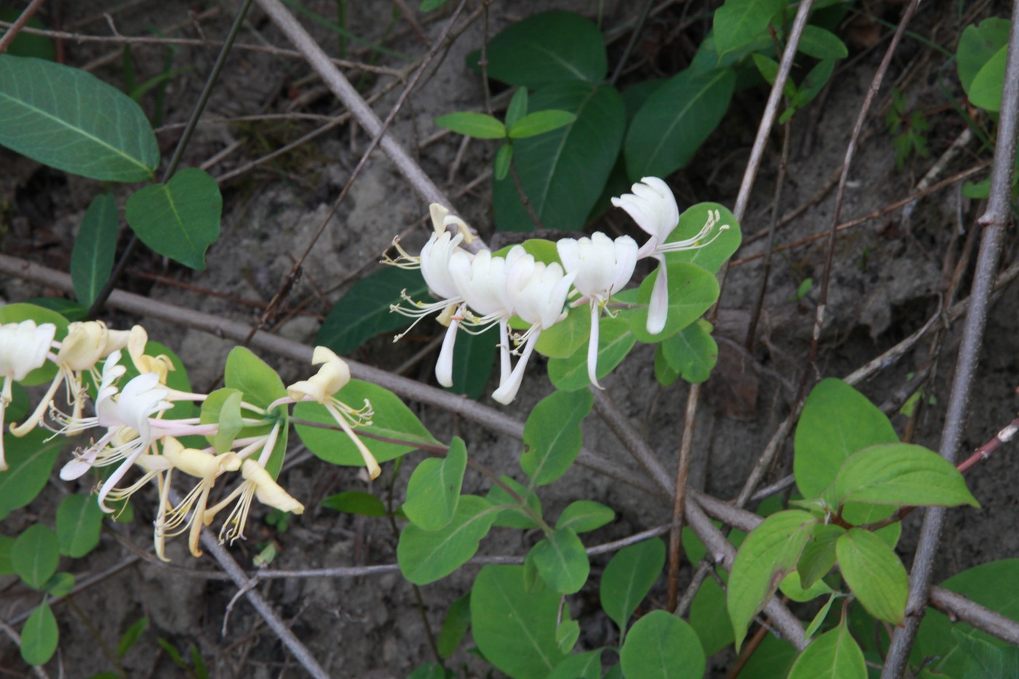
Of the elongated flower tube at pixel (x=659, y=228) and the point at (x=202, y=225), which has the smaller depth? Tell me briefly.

The elongated flower tube at pixel (x=659, y=228), by the look of it.

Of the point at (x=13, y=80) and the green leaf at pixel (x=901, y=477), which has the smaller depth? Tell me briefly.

The green leaf at pixel (x=901, y=477), by the look of it.

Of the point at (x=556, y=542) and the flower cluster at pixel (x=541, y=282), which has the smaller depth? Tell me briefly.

The flower cluster at pixel (x=541, y=282), by the look of it.

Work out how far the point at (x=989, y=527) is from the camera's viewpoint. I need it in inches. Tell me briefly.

13.5 inches from the camera.

